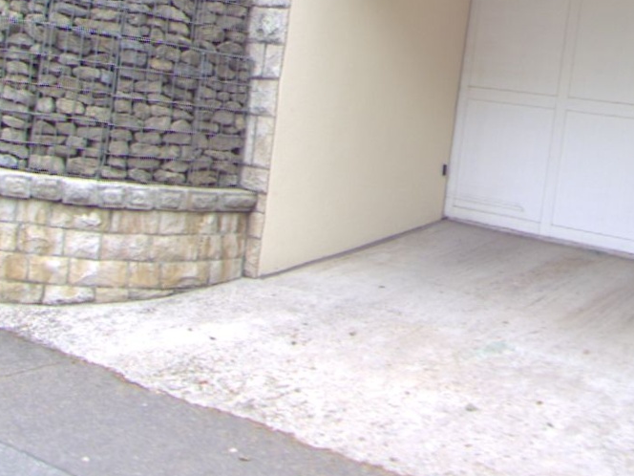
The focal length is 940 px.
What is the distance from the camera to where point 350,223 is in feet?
27.7

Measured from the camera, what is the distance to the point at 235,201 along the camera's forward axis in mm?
7465

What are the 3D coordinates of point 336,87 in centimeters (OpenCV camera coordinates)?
(18, -123, 801)

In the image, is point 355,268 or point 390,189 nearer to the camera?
point 355,268

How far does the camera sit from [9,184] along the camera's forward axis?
6.86m

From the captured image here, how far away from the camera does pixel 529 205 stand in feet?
29.2

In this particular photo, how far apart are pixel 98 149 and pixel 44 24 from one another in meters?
0.92

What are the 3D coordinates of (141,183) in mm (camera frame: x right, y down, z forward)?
(-1251, -391, 7240)

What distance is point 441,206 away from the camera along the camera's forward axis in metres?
9.49

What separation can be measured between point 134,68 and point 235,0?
1.03 meters

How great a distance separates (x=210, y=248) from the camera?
7.41m

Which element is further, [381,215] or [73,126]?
[381,215]

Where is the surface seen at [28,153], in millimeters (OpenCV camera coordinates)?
(-1985, -581, 7064)

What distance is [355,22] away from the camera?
8.04m

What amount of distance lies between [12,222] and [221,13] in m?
2.12

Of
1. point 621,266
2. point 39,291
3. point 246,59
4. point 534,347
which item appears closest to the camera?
point 534,347

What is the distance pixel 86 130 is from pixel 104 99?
0.24 metres

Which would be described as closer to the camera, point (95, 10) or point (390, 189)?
point (95, 10)

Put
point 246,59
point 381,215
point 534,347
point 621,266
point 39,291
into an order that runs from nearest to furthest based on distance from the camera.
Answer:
point 534,347, point 39,291, point 246,59, point 621,266, point 381,215

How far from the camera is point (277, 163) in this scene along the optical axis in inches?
302

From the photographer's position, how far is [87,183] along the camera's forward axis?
7.06m

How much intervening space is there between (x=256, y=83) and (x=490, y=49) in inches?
107

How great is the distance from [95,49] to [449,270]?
3221 mm
